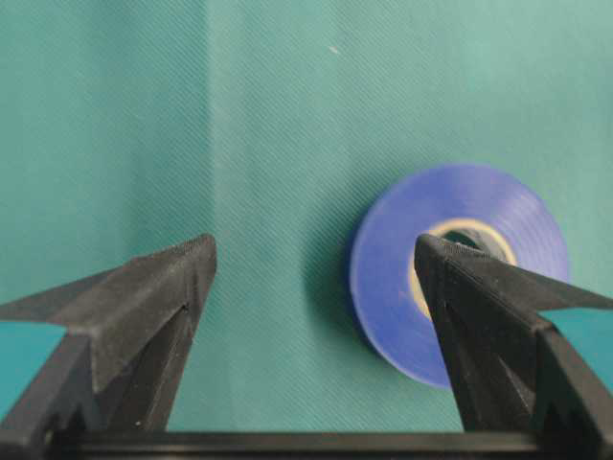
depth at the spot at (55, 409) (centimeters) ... 8.9
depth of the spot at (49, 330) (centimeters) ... 9.5
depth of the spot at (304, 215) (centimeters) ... 21.2
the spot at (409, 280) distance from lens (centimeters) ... 19.6
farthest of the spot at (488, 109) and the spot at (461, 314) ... spot at (488, 109)
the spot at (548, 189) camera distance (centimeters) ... 22.5
